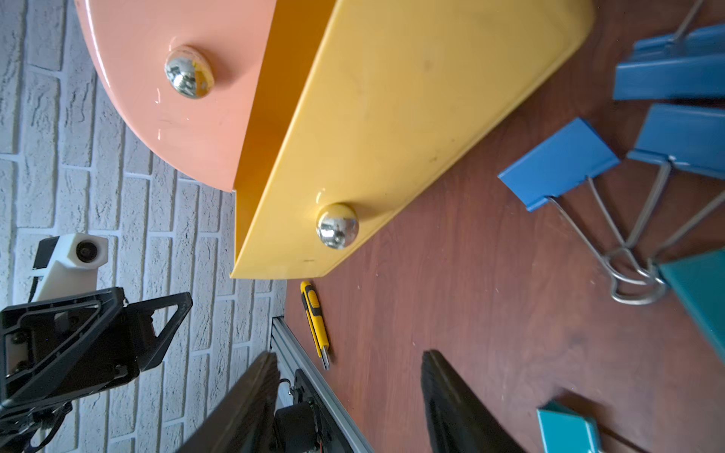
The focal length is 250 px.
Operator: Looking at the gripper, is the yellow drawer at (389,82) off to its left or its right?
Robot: Right
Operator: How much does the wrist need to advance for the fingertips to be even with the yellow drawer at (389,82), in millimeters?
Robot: 20mm
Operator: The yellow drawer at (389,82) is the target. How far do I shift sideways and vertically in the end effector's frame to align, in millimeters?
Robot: 10mm to the right, 89mm up
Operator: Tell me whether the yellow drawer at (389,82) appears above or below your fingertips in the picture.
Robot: Above
